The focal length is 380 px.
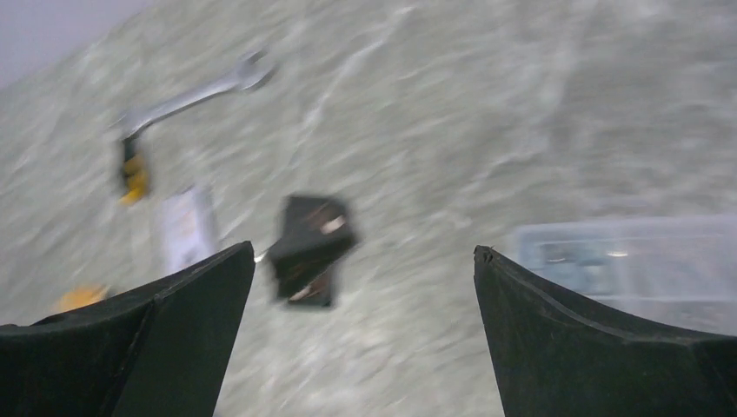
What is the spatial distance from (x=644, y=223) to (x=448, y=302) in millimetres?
152

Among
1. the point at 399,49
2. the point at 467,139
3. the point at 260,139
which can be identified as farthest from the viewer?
the point at 260,139

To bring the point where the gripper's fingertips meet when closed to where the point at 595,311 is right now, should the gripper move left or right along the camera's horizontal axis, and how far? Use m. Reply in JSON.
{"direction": "right", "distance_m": 0.054}

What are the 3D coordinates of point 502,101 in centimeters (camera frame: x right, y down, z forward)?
(10.9, -9.1, 32.3)

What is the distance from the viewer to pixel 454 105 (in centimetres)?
33.5

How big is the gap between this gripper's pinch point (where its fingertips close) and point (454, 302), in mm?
170

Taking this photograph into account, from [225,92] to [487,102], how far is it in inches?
11.22

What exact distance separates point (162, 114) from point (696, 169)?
0.518 metres

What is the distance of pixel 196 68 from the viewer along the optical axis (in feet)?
1.465

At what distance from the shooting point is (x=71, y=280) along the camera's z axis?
1.392 ft

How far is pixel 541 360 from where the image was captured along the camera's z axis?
8.8 centimetres

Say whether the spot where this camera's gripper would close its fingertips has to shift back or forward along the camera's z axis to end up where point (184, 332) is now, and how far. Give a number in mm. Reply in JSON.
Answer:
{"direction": "back", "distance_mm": 51}

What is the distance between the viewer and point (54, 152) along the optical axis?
1.606 feet

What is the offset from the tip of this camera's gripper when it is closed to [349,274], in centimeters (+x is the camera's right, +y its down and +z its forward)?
(-1.6, 4.0, 17.6)

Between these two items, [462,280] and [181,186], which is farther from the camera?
[181,186]

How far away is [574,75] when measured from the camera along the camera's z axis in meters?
0.309

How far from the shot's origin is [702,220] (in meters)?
0.258

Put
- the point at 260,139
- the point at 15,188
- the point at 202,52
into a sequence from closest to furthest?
the point at 260,139
the point at 202,52
the point at 15,188

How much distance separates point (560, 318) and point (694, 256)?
0.818ft

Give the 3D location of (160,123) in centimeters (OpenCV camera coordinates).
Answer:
(-25.4, -9.8, 44.2)

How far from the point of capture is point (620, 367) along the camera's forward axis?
2.35 inches

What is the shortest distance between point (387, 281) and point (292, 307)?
9.0 centimetres

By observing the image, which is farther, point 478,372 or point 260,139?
point 260,139

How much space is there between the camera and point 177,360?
94mm

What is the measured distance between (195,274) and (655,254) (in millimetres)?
291

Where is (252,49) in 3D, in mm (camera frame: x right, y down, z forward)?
(-140, -179, 427)

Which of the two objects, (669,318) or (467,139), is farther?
(467,139)
